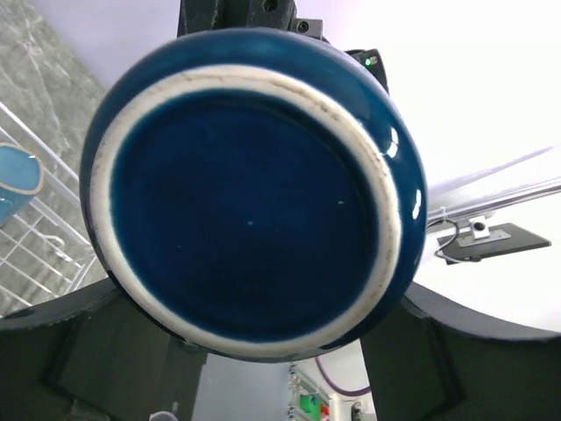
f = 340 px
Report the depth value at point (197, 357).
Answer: That's 68.9 centimetres.
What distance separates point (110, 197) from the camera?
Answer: The depth is 7.6 centimetres.
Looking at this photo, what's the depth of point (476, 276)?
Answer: Somewhere near 111.1 centimetres.
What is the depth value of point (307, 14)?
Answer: Looks like 61.3 centimetres.
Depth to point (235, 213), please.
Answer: Somewhere near 7.4 centimetres.
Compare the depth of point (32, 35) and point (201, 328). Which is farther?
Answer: Point (32, 35) is more distant.
